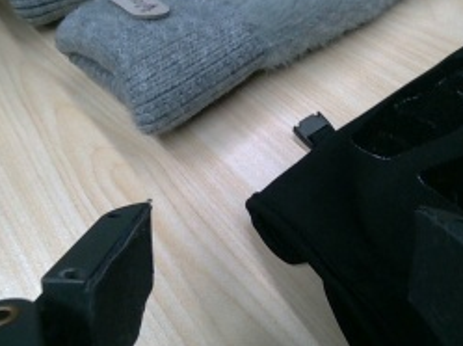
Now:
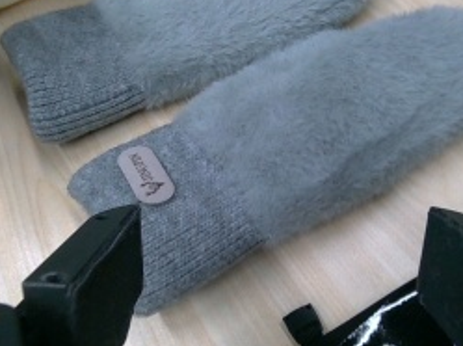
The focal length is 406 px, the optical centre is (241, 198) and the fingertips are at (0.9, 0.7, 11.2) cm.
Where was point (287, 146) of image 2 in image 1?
out of view
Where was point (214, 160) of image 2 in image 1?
out of view
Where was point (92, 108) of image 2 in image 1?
out of view
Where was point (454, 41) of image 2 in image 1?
out of view
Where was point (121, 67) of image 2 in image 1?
out of view
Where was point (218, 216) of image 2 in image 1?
[217, 25]
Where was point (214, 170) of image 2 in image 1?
[206, 0]
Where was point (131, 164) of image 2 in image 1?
out of view
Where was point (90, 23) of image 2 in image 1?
out of view
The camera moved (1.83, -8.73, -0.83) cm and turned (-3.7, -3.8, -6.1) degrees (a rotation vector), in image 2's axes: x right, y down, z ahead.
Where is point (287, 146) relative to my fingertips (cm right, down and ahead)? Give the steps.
In image 1: out of view, so can't triangulate
Depth ≈ 17.7 cm
Right of the camera = (x - centre x) × depth / focal length = (287 - 241) × 17.7 / 406 = 2.0 cm
Down from the camera = (y - centre y) × depth / focal length = (146 - 198) × 17.7 / 406 = -2.3 cm
Offset = (right, down, depth) - fingertips = (2.0, -2.3, 17.7) - (0.9, 0.7, 11.2) = (1.1, -3.0, 6.5) cm
Would closing now pinch that exact spot? no
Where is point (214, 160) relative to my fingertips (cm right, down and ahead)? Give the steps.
In image 1: out of view, so can't triangulate
Depth ≈ 18.2 cm
Right of the camera = (x - centre x) × depth / focal length = (214 - 241) × 18.2 / 406 = -1.2 cm
Down from the camera = (y - centre y) × depth / focal length = (160 - 198) × 18.2 / 406 = -1.7 cm
Offset = (right, down, depth) - fingertips = (-1.2, -1.7, 18.2) - (0.9, 0.7, 11.2) = (-2.1, -2.4, 7.0) cm
Would closing now pinch that exact spot? no
